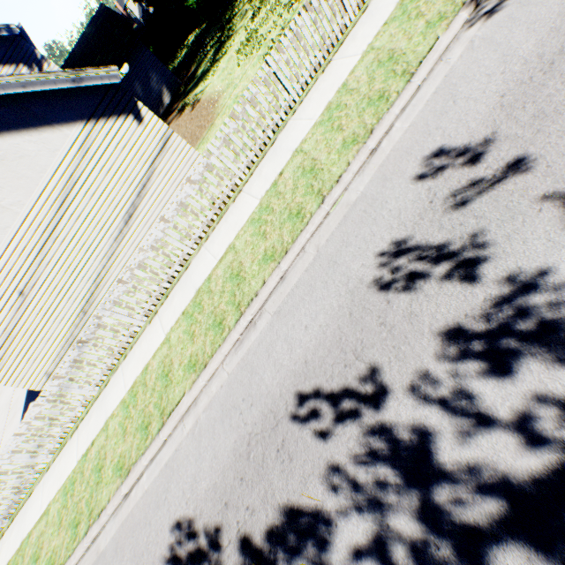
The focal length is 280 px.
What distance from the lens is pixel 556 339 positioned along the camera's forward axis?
100 inches

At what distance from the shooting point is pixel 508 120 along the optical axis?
145 inches

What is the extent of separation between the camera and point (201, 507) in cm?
429

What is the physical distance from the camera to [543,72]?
365cm

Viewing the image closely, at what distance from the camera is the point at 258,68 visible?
1103 centimetres

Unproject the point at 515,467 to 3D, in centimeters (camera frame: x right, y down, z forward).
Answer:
(197, 157, 239)

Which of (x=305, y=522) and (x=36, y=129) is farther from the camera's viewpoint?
(x=36, y=129)

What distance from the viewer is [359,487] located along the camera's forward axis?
306 centimetres

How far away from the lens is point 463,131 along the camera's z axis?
13.3 feet

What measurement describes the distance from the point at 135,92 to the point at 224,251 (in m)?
20.0

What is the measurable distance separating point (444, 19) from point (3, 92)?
947 cm

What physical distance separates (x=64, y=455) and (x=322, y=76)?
12225 mm

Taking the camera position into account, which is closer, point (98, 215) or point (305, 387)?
point (305, 387)

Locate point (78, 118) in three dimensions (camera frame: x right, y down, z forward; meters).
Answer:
(-5.54, -4.44, 7.66)

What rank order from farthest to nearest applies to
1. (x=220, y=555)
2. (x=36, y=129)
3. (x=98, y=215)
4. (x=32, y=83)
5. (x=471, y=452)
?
(x=98, y=215) → (x=36, y=129) → (x=32, y=83) → (x=220, y=555) → (x=471, y=452)

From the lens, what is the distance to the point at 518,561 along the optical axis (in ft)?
7.15

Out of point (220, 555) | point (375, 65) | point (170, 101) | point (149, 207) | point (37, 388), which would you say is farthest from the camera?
point (170, 101)

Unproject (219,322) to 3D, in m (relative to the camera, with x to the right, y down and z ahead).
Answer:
(-1.28, 0.81, 5.72)

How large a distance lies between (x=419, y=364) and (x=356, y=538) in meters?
1.90

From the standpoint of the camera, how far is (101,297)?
9938mm

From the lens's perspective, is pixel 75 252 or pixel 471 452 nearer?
pixel 471 452

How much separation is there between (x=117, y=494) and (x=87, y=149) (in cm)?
864

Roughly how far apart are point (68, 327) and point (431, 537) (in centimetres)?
1139
